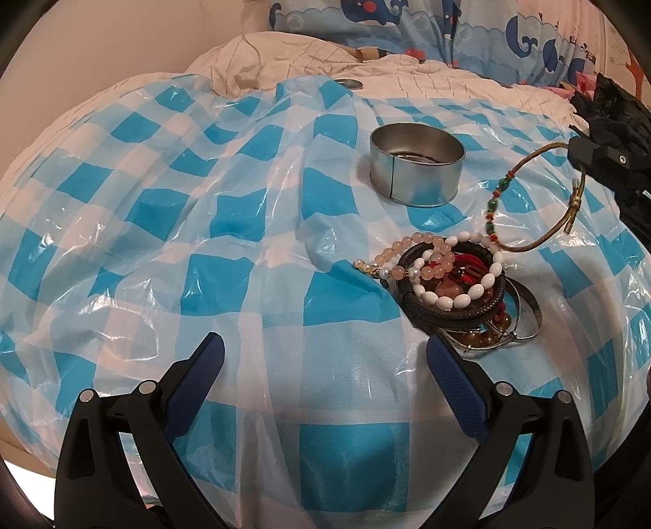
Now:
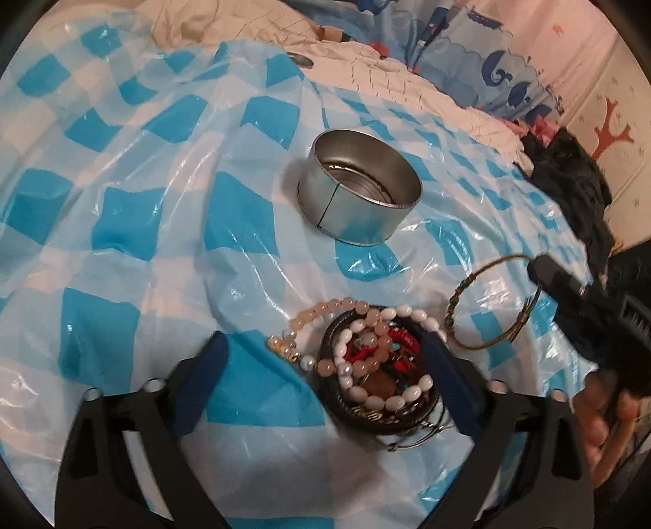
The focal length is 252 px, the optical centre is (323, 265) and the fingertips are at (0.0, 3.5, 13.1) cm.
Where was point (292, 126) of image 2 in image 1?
[354, 131]
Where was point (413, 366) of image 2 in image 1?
[477, 275]
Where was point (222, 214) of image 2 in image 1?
[313, 194]
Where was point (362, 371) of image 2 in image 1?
[428, 274]
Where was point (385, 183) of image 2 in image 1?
[436, 156]
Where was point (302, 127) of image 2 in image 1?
[362, 131]
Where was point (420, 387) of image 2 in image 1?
[483, 284]
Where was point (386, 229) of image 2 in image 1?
[446, 189]
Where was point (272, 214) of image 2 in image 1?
[352, 193]
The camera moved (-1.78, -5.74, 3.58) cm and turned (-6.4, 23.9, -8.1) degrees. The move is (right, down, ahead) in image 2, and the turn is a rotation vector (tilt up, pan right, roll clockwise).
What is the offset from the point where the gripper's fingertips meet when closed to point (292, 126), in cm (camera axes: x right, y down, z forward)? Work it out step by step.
Same point in image 1: (354, 131)
Lens distortion: noticeable, but triangulation still works here
Without the rotation = (354, 131) rotated by (6.4, -23.9, 8.1) degrees = (268, 87)
Parallax in y = 87 - 126 = -39 px
Pixels from centre = 87 - 265 = -178 px
Depth = (focal length * move down - pixels from centre * move ahead) / parallax = (252 * (-5.74) - (-178) * 3.58) / (-39) = (-1446.48 - (-637.24)) / (-39) = -809.24 / (-39) = 20.7 cm
Right of the camera ~ -2.9 cm
Down from the camera ~ -12.8 cm
Offset = (right, down, depth) - fingertips = (-2.9, -12.8, 20.7) - (0.0, 3.5, 13.1) = (-2.9, -16.3, 7.6) cm
Between the fingers? no
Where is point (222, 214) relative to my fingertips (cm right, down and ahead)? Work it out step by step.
Same point in image 1: (313, 194)
Lens distortion: small
Without the rotation = (313, 194) rotated by (6.4, -23.9, 8.1) degrees = (211, 144)
Parallax in y = 144 - 214 = -70 px
Pixels from centre = 144 - 265 = -121 px
Depth = (focal length * move down - pixels from centre * move ahead) / parallax = (252 * (-5.74) - (-121) * 3.58) / (-70) = (-1446.48 - (-433.18)) / (-70) = -1013.3 / (-70) = 14.5 cm
Right of the camera ~ -6.3 cm
Down from the camera ~ -3.1 cm
Offset = (right, down, depth) - fingertips = (-6.3, -3.1, 14.5) - (0.0, 3.5, 13.1) = (-6.3, -6.6, 1.4) cm
Between the fingers? no
